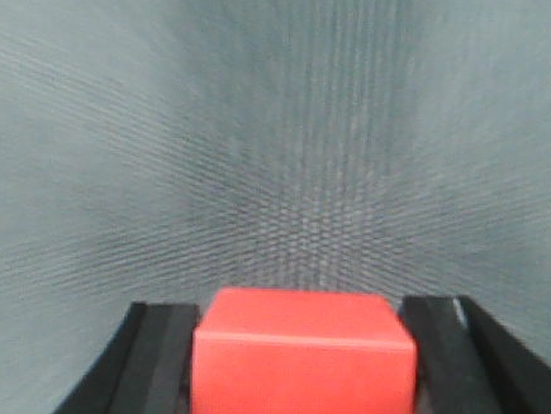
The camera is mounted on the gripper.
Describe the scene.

A bright red, block-shaped object sits at the bottom of the view, between dark gripper parts on either side. Behind it is a blurry grey-green surface with a fine, mesh-like texture.

The spot at column 31, row 270 vs the spot at column 227, row 305: is the first one nearer the camera?

no

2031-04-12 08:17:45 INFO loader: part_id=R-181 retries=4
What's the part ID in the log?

R-181

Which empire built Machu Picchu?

The Inca Empire

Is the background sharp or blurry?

Mostly blurry

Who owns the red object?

The photo can't show who owns it.

